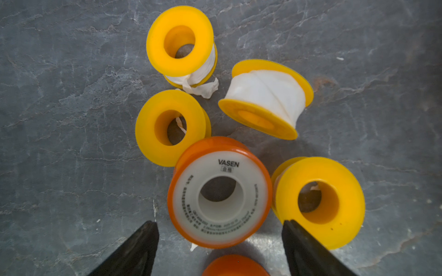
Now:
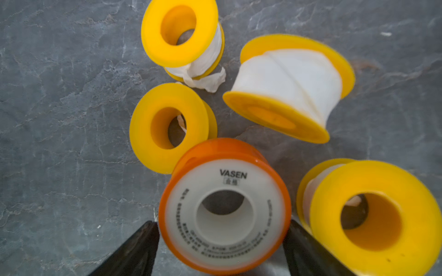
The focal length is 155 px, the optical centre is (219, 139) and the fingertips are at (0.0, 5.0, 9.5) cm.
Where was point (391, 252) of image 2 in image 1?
[333, 222]
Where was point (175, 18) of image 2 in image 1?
[175, 35]
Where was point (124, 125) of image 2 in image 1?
[125, 125]
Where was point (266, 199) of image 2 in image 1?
[253, 184]
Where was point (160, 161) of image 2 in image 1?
[164, 156]
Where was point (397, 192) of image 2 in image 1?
[335, 180]
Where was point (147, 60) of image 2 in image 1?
[148, 68]
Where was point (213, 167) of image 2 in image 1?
[213, 158]
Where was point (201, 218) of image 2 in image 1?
[201, 201]
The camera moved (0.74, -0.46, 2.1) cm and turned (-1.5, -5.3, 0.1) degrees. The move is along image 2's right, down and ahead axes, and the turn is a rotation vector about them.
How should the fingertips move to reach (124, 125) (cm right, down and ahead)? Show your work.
Same point in image 1: (125, 125)
Lens distortion: small
With the camera's turn undone = (125, 125) rotated by (1.5, 5.3, -0.1) degrees = (143, 122)
Shift in x = 143 - 124 = 19 px
Pixels from centre = 143 - 219 = -76 px
Depth = (focal length * move right - pixels from centre * move ahead) / shift = (155 * 0.74 - (-76) * 2.1) / 19 = (114.7 - (-159.6)) / 19 = 274.3 / 19 = 14.4 cm
Right of the camera = (x - centre x) * depth / focal length = (124 - 219) * 14.4 / 155 = -8.8 cm
Down from the camera = (y - centre y) * depth / focal length = (125 - 139) * 14.4 / 155 = -1.3 cm
From the fingertips = (right, down, depth) - fingertips = (-8.8, -1.3, 14.4) - (0.0, 5.0, 9.5) = (-8.8, -6.3, 4.9) cm
Between the fingers? no
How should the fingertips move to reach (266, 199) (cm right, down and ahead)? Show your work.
Same point in image 1: (253, 184)
Lens distortion: small
With the camera's turn undone = (253, 184) rotated by (1.5, 5.3, -0.1) degrees = (268, 181)
Shift in y = 181 - 199 = -18 px
Pixels from centre = 181 - 139 = 42 px
Depth = (focal length * move down - pixels from centre * move ahead) / shift = (155 * (-0.46) - 42 * 2.1) / (-18) = (-71.3 - 88.2) / (-18) = -159.5 / (-18) = 8.9 cm
Right of the camera: about 2.7 cm
Down from the camera: about 3.2 cm
From the fingertips = (right, down, depth) - fingertips = (2.7, 3.2, 8.9) - (0.0, 5.0, 9.5) = (2.7, -1.8, -0.6) cm
Between the fingers? no
